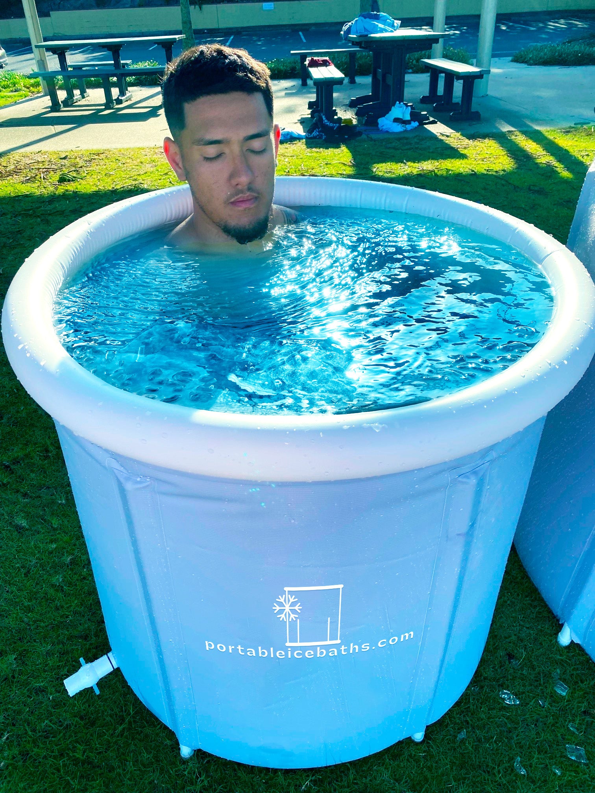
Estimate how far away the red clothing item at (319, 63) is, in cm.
871.1
